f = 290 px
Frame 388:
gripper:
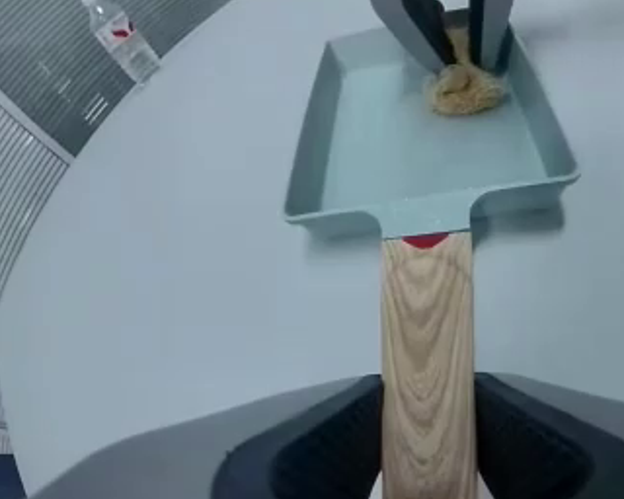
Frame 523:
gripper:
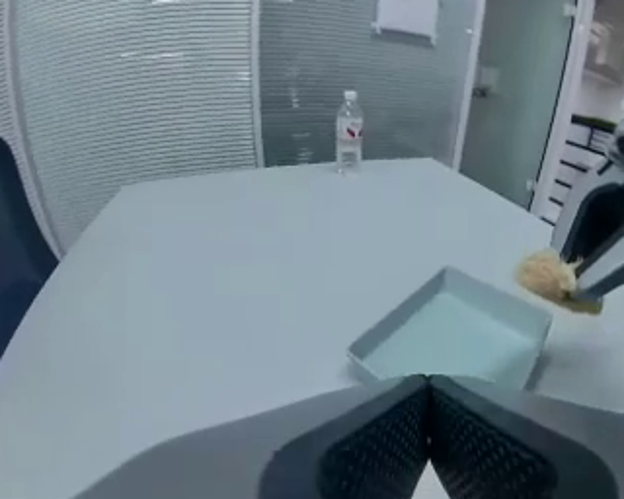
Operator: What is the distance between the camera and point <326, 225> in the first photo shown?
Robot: 16.8 cm
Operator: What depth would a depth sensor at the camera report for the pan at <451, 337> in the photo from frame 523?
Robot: 27.8 cm
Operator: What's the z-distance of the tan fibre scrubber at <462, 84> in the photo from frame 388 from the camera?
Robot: 16.5 cm
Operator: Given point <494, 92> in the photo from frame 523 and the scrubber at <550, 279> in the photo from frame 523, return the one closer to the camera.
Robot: The scrubber at <550, 279> in the photo from frame 523
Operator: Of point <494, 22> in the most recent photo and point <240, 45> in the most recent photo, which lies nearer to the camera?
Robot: Point <240, 45> in the most recent photo
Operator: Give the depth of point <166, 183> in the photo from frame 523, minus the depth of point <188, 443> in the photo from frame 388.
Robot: 60.3 cm
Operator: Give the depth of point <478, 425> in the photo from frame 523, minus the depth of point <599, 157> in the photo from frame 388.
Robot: -5.2 cm
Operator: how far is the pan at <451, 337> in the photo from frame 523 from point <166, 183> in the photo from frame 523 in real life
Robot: 75.7 cm
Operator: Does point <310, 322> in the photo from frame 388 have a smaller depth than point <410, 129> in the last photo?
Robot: Yes
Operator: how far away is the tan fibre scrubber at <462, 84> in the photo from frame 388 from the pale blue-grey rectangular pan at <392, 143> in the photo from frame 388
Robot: 6.6 cm
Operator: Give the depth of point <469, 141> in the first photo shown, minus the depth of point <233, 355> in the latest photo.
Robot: -14.4 cm
